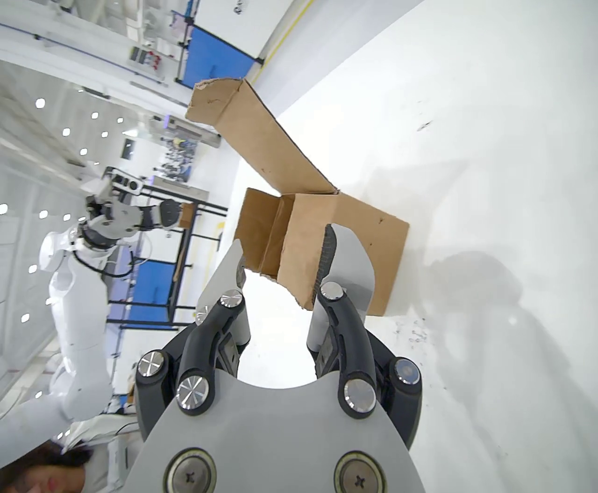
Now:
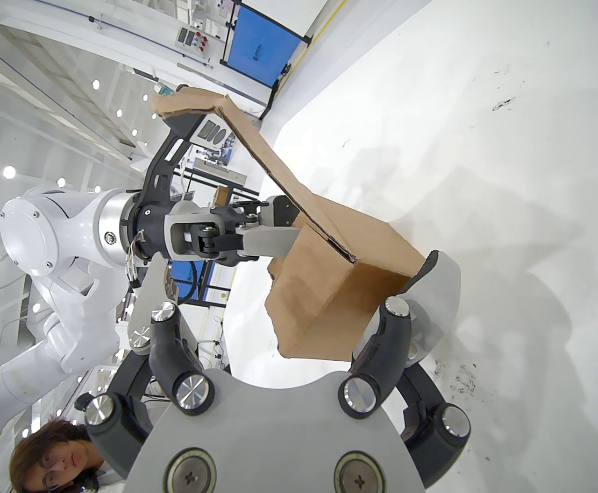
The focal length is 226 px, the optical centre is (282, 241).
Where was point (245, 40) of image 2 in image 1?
[199, 60]
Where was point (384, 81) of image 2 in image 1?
[337, 106]
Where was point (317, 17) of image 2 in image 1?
[269, 40]
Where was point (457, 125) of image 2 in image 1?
[394, 142]
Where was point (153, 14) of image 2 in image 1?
[102, 32]
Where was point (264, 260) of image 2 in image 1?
hidden
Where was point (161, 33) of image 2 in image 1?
[112, 51]
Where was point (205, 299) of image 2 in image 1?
[175, 320]
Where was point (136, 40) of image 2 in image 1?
[84, 58]
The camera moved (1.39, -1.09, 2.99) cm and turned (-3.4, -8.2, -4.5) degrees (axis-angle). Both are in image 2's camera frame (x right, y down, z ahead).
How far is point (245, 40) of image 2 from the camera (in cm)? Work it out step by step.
Same point in image 1: (199, 60)
Lens distortion: too large to triangulate
Estimated depth ≈ 304.8 cm
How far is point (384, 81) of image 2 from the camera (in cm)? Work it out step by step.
Same point in image 1: (337, 106)
Lens distortion: too large to triangulate
Estimated depth ≈ 23.9 cm
